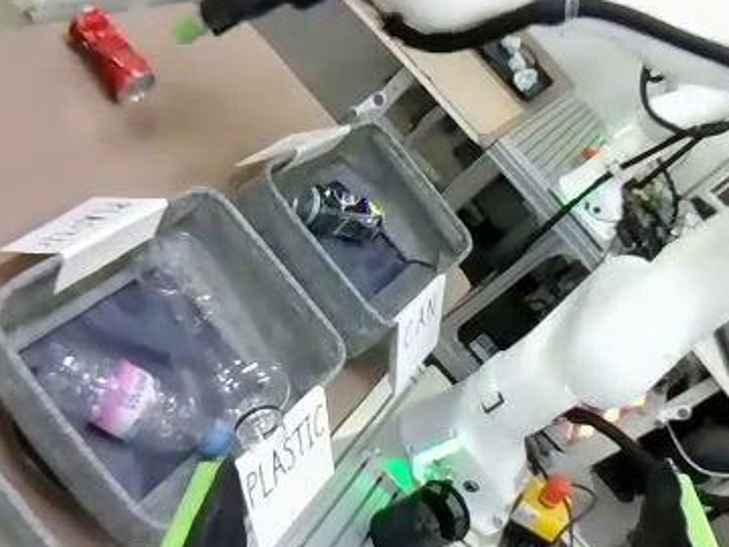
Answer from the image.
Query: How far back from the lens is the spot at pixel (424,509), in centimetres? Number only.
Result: 85.9
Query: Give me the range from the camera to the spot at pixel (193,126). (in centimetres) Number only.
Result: 89.4
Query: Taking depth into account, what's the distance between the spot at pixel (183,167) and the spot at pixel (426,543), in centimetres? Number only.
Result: 53.7
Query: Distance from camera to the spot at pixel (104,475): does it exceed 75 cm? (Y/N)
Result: N.
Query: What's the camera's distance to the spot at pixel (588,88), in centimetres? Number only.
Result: 298.0
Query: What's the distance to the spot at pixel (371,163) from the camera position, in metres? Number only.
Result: 0.992
